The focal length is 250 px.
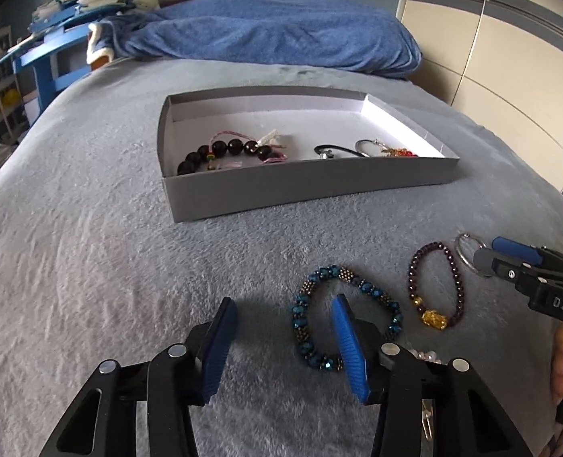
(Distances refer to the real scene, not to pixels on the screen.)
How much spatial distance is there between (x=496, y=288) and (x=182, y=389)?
0.22 m

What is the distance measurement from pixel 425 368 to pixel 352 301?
0.07 metres

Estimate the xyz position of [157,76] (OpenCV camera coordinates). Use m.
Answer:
(-0.305, -0.377, 0.470)

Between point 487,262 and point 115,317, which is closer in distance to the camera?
point 115,317

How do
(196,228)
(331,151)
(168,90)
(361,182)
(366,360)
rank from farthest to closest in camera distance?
(168,90) → (331,151) → (361,182) → (196,228) → (366,360)

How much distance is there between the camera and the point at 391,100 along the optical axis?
0.52 metres

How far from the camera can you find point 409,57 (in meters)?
0.77

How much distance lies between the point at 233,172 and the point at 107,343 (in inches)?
4.57

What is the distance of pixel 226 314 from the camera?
0.325 feet

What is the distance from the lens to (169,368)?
0.06 meters

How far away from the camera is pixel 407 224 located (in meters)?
0.18

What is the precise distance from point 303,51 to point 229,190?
0.92 m

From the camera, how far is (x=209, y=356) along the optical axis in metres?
0.07

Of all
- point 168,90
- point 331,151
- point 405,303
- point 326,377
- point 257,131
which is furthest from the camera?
point 168,90

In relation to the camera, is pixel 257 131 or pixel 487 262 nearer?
pixel 487 262

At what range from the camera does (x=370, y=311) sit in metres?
0.12

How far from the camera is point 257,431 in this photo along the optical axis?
0.08 metres

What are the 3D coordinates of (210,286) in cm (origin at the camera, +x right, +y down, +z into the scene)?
(-3.7, 3.0, 12.5)

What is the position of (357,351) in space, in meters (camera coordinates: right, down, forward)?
(0.026, 0.042, 0.074)

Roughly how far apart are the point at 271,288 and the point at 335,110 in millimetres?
307

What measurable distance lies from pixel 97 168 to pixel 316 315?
0.769 feet

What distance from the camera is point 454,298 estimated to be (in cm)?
13.3

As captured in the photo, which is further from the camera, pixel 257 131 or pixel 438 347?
pixel 257 131
